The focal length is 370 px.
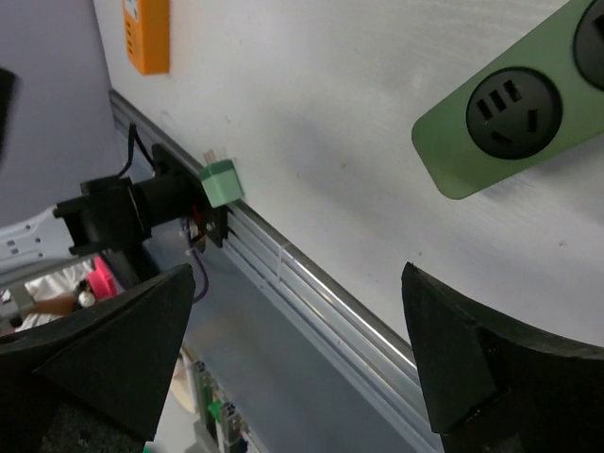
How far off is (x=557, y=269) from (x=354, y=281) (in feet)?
0.515

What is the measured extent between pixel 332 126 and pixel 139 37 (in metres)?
0.281

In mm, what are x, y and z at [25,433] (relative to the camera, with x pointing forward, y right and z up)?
(66, -51, -38)

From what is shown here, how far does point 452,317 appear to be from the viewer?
0.091 m

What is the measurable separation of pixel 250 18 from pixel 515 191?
24.2 centimetres

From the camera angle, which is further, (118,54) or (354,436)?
(118,54)

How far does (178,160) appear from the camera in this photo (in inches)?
19.63

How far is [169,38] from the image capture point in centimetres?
41.7

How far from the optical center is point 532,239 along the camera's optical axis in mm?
189

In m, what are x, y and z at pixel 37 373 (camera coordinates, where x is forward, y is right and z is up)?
(0.065, -0.048, -0.026)

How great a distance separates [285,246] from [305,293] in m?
0.051

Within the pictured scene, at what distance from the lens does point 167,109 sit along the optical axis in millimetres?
490

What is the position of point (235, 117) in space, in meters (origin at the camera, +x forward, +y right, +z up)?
(0.368, -0.074, 0.107)

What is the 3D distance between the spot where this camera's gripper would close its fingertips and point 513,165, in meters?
0.102

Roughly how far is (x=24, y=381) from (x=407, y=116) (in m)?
0.211

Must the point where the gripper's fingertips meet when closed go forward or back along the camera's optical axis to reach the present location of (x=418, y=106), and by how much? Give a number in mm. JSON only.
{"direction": "forward", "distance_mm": 63}

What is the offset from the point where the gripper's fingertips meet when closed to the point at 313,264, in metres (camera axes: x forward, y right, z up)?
(0.206, 0.009, -0.020)

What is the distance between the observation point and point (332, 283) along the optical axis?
1.117ft

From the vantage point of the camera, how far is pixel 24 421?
6.5cm

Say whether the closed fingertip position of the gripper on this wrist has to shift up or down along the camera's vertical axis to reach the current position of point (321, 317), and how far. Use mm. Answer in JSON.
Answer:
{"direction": "down", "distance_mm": 75}

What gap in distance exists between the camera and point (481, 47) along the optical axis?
0.176 metres

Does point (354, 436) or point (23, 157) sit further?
point (23, 157)

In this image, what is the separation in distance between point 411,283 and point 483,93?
8.7 centimetres

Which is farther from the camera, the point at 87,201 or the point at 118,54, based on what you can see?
the point at 118,54

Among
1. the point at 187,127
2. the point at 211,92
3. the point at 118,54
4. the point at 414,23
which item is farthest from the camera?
the point at 118,54

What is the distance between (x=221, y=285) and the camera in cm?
56.6

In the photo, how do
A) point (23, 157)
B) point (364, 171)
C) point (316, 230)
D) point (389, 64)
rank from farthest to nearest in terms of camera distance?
point (23, 157)
point (316, 230)
point (364, 171)
point (389, 64)
